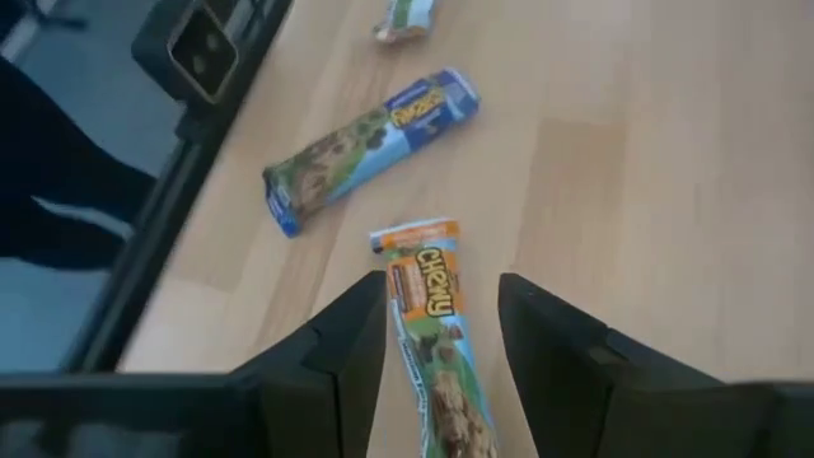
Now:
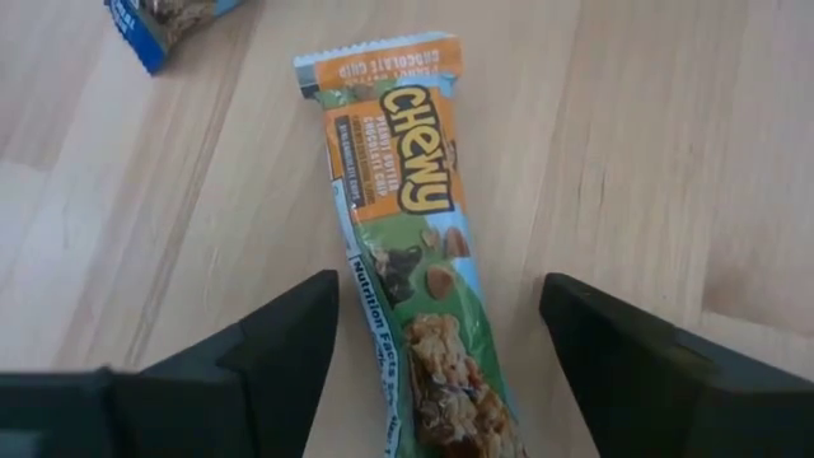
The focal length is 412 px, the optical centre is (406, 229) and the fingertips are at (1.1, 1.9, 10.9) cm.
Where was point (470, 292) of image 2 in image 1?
[463, 359]
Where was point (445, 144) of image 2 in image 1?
[450, 278]
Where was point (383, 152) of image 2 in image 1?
[417, 284]
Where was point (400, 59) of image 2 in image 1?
[425, 231]
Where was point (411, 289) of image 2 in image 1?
[432, 357]
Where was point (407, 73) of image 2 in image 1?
[429, 239]
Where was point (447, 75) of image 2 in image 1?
[452, 238]
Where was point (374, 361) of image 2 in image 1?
[414, 401]
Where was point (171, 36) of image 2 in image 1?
[302, 219]
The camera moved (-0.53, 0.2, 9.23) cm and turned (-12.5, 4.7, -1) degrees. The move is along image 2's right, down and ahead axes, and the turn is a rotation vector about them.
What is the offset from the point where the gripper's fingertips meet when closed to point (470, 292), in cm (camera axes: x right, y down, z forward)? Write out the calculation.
Same point in image 1: (463, 359)
Lens distortion: small
With the camera's turn undone = (463, 359) rotated by (12.5, -4.7, 1) degrees = (426, 265)
Shift in x = 426 - 470 = -44 px
Pixels from centre = 426 - 406 = 20 px
Depth = (focal length * move right - pixels from centre * move ahead) / shift = (412 * (-0.53) - 20 * 9.23) / (-44) = (-218.36 - 184.6) / (-44) = -402.96 / (-44) = 9.2 cm
Right of the camera = (x - centre x) * depth / focal length = (470 - 406) * 9.2 / 412 = 1.4 cm
Down from the camera = (y - centre y) * depth / focal length = (292 - 229) * 9.2 / 412 = 1.4 cm
From the fingertips = (right, down, depth) - fingertips = (1.4, 1.4, 9.2) - (1.1, 1.9, 10.9) = (0.3, -0.5, -1.7) cm
Between the fingers? maybe
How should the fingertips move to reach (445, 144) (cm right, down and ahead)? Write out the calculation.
Same point in image 1: (450, 278)
Lens distortion: small
With the camera's turn undone = (450, 278) rotated by (12.5, -4.7, 1) degrees = (416, 188)
Shift in y = 188 - 144 = 44 px
Pixels from centre = 188 - 229 = -41 px
Depth = (focal length * move down - pixels from centre * move ahead) / shift = (412 * 0.2 - (-41) * 9.23) / 44 = (82.4 - (-378.43)) / 44 = 460.83 / 44 = 10.5 cm
Right of the camera = (x - centre x) * depth / focal length = (445 - 406) * 10.5 / 412 = 1.0 cm
Down from the camera = (y - centre y) * depth / focal length = (144 - 229) * 10.5 / 412 = -2.2 cm
From the fingertips = (right, down, depth) - fingertips = (1.0, -2.2, 10.5) - (1.1, 1.9, 10.9) = (-0.1, -4.1, -0.4) cm
Between the fingers? no
